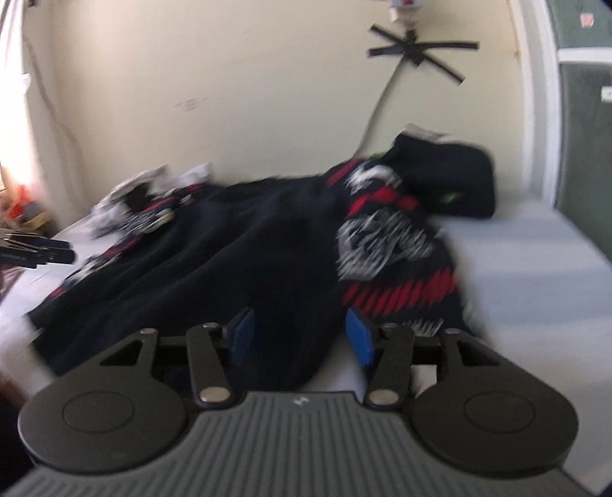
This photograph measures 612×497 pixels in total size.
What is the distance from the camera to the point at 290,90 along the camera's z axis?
0.451 meters

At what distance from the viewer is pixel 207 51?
427 mm

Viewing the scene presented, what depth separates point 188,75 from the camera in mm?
458

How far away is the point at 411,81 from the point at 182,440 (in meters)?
0.535

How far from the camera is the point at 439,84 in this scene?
15.28 inches

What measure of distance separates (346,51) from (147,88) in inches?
17.43

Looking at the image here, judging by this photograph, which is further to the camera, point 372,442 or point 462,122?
point 462,122

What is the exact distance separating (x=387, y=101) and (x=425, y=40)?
14.5 cm

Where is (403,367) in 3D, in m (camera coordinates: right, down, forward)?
(0.026, 0.029, 0.070)

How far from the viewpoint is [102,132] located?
575mm

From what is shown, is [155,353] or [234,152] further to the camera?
[234,152]

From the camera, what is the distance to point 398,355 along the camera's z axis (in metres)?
0.077

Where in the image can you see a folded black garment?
(448, 179)

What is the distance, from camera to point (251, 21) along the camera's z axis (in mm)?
385

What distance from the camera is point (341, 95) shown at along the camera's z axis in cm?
43.9

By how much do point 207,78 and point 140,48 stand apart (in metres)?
0.227

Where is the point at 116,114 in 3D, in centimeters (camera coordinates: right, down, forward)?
(-48.8, -37.1, 53.7)

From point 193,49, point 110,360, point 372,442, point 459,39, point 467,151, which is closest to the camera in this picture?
point 372,442
